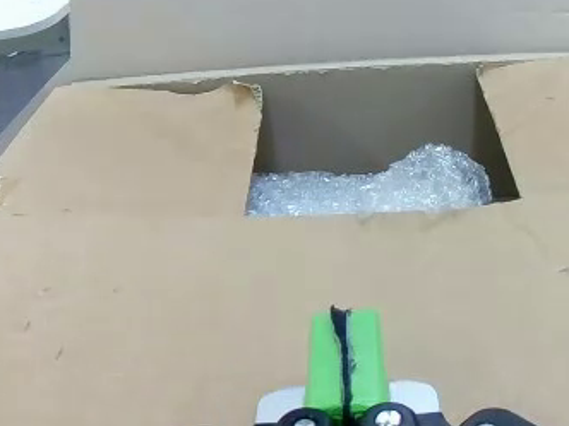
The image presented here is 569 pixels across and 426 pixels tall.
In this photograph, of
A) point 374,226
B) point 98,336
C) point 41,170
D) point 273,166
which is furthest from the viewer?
point 273,166

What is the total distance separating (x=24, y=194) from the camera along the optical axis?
0.828 feet

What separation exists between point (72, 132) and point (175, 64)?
3.10 inches

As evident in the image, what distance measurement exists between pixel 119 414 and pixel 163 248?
0.241 feet

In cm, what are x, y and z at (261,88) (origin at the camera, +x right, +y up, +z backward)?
(-1.2, 6.5, -31.9)

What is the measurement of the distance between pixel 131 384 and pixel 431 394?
3.33 inches

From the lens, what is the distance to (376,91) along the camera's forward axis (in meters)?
0.331

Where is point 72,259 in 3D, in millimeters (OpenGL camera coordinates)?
(-76, -17, -214)

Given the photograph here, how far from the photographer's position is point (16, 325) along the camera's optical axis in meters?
0.188

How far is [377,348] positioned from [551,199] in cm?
11.9

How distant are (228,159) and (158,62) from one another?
0.112 metres

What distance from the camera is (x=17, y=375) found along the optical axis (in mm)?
167

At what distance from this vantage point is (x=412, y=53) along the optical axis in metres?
0.330

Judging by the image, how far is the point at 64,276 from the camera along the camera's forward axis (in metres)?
0.207

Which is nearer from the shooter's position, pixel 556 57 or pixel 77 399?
pixel 77 399

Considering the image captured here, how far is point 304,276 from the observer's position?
18.9 cm

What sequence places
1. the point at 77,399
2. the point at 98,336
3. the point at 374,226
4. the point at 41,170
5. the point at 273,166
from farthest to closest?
the point at 273,166, the point at 41,170, the point at 374,226, the point at 98,336, the point at 77,399

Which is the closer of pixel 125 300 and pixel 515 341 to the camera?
pixel 515 341

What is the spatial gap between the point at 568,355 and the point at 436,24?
226mm

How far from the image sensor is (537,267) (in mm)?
184

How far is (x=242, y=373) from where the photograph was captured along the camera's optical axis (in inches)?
6.33

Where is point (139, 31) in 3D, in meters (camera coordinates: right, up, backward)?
(-0.084, 0.104, -0.341)
